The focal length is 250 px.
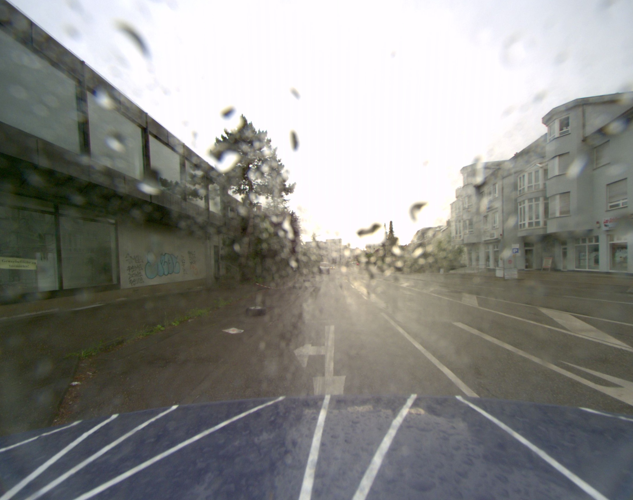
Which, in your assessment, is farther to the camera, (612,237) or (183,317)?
(612,237)

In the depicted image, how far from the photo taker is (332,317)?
7.85m

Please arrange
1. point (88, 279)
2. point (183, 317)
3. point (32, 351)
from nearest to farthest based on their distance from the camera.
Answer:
point (32, 351) < point (183, 317) < point (88, 279)

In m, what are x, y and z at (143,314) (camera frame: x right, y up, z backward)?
(-5.42, -2.07, -8.22)

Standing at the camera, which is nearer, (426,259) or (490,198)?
(490,198)

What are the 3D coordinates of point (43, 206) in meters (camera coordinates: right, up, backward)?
(-8.04, 1.26, -8.06)

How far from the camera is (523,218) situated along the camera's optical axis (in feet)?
69.5

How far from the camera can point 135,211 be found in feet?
32.8

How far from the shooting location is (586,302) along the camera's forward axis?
27.6 ft

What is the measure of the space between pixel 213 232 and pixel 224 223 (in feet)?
4.87

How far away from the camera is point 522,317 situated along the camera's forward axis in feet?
21.7

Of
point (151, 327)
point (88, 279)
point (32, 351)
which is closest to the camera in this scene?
point (32, 351)

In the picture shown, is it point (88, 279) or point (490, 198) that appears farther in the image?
point (490, 198)

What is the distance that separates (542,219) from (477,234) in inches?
337

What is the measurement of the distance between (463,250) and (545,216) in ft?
60.4

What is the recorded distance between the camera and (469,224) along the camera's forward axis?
29265 millimetres

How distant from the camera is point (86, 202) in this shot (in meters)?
8.17

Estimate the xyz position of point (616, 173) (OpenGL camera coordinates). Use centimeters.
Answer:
(1869, 471, -1527)

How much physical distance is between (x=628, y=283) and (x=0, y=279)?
2571cm

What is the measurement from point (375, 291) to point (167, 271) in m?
11.2

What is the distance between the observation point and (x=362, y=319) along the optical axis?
7615mm

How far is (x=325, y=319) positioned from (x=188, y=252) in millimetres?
11183

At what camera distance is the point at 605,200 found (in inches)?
631
